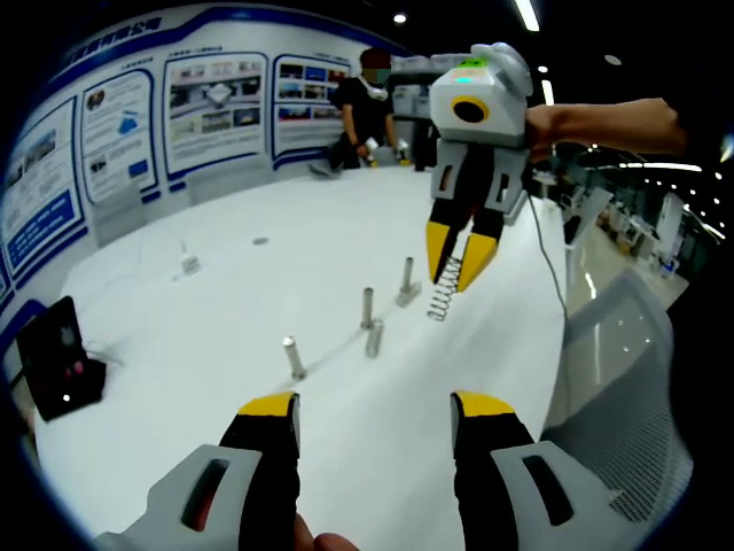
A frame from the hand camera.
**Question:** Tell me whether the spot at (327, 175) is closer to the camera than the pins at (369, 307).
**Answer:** nope

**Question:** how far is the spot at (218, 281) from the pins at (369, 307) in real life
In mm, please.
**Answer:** around 281 millimeters

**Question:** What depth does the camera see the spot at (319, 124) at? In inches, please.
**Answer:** around 84.6 inches

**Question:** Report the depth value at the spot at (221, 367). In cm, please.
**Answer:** around 23.5 centimeters

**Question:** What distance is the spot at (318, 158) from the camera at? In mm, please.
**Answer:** around 2381 millimeters

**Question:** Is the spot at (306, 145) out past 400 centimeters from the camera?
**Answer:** nope

